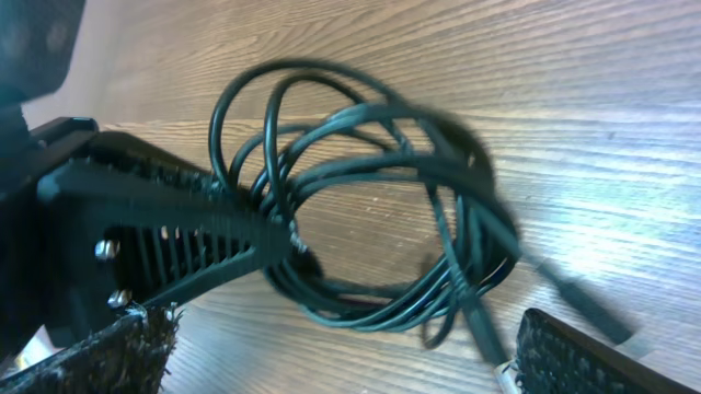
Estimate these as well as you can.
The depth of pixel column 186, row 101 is 54.9 cm.
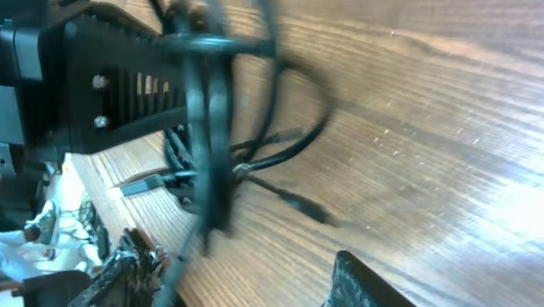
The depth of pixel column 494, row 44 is 24.9 cm.
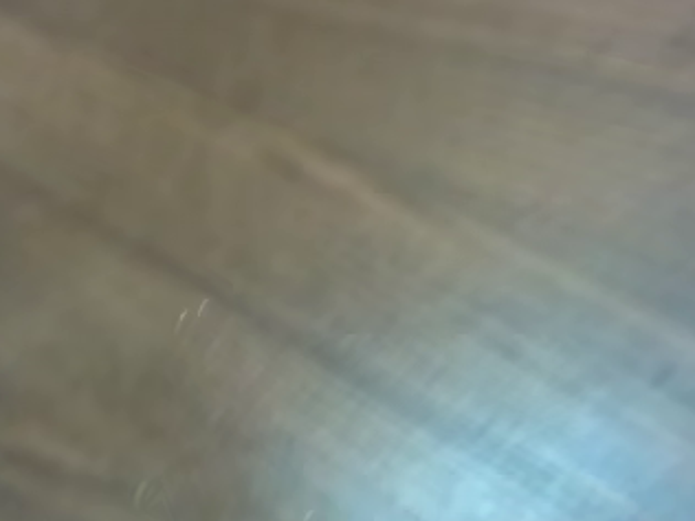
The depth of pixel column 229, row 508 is 26.7 cm.
